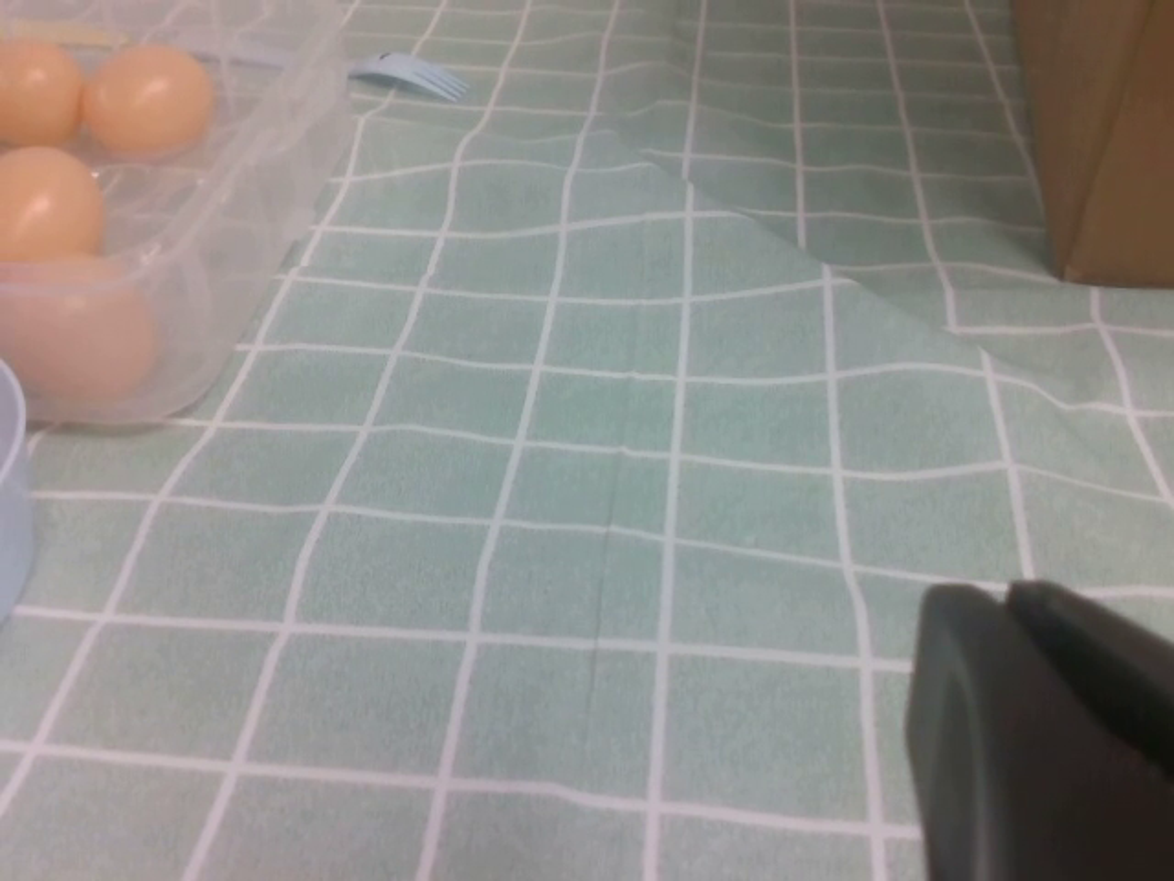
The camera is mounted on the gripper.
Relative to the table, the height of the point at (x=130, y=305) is 2 in.
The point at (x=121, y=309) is 2 in above the table.
